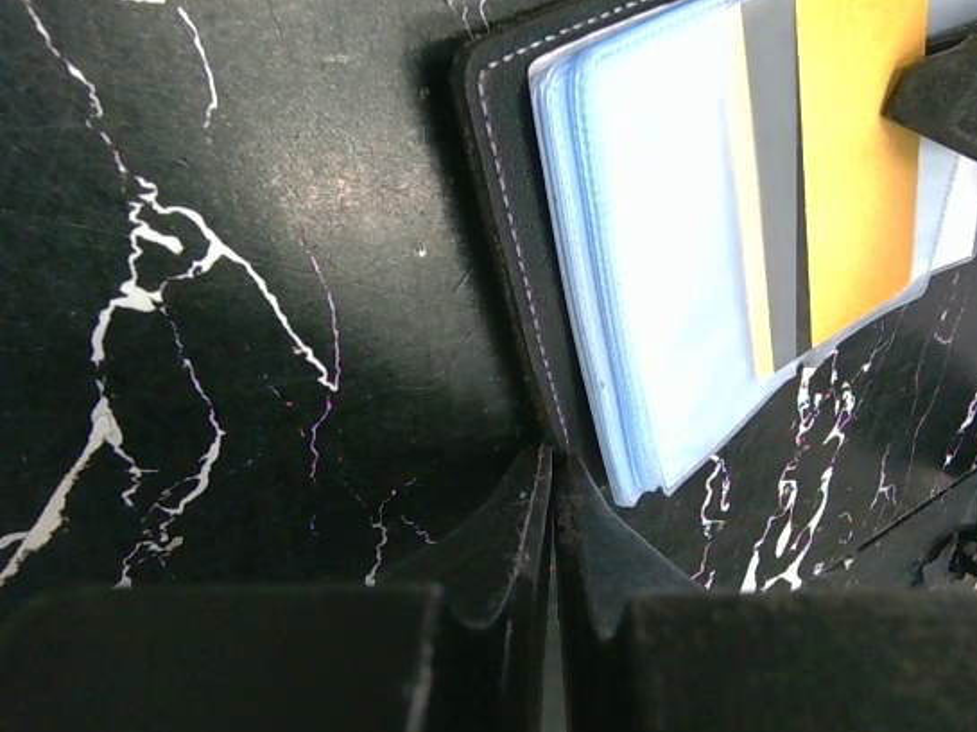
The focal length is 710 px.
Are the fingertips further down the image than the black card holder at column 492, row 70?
Yes.

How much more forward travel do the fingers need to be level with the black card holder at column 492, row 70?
0.016 metres.

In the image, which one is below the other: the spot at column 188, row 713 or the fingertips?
The spot at column 188, row 713.

